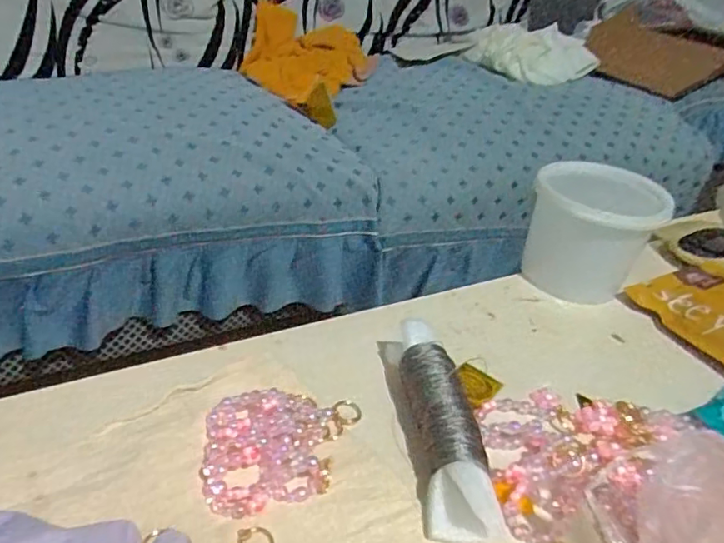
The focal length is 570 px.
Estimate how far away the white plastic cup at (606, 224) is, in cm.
61.7
